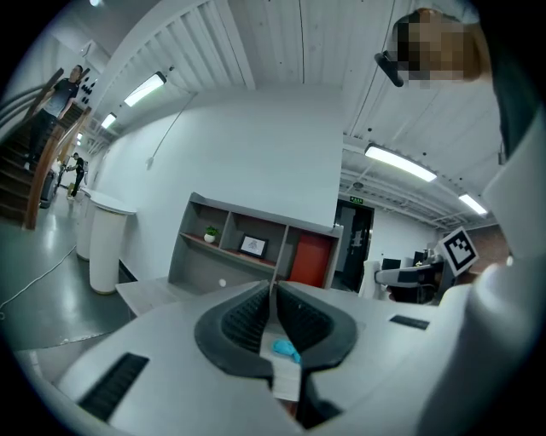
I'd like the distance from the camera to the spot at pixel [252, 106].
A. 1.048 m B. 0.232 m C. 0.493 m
A
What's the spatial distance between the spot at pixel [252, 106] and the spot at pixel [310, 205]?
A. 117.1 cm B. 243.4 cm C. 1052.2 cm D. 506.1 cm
A
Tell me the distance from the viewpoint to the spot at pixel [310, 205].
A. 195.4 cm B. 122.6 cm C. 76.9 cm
C
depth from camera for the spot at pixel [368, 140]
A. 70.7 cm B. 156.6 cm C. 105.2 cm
B
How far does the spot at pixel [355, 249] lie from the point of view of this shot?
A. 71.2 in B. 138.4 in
B
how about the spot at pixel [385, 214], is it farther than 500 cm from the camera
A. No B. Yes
A
